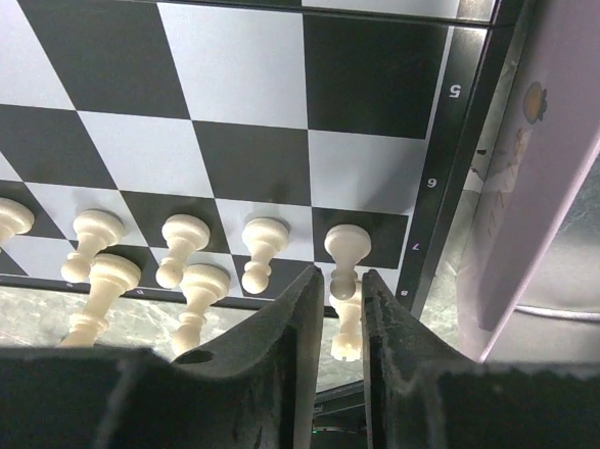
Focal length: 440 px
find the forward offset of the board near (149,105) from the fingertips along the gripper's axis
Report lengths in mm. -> approx. 15 millimeters
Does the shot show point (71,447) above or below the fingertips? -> below
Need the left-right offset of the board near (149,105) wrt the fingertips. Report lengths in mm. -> 50 millimeters left
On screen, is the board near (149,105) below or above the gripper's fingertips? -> above
